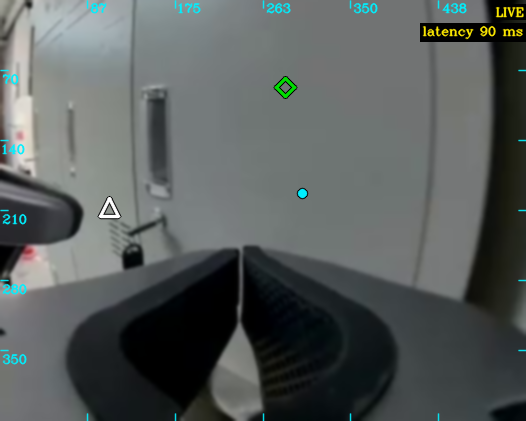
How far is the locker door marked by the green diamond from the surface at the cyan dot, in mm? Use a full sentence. The direct distance between the locker door marked by the green diamond and the surface at the cyan dot works out to 76 millimetres.
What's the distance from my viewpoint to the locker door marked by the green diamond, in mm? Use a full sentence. The range from the camera to the locker door marked by the green diamond is 170 millimetres.
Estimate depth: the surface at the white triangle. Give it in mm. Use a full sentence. The estimated depth of the surface at the white triangle from the camera is 368 millimetres.
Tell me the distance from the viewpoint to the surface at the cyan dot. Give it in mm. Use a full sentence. The surface at the cyan dot sits 193 millimetres from the camera.
